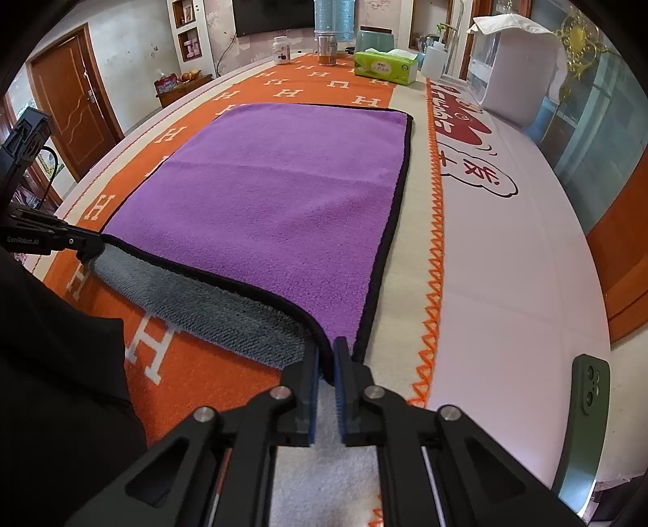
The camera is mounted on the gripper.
Input: Give a pixel on a grey underside, and its distance along the optical axis in mm. It may not be in the frame, in which case answer "none".
Output: (202, 300), 149 mm
Input: i need the depth for pixel (257, 400)
Report lengths in mm. Tell me briefly.
Output: 72 mm, roughly.
Input: Judging from the image, how far is pixel (354, 404) from pixel (198, 414)? Report lengths in mm. Tell me briefly.
Output: Around 51 mm.
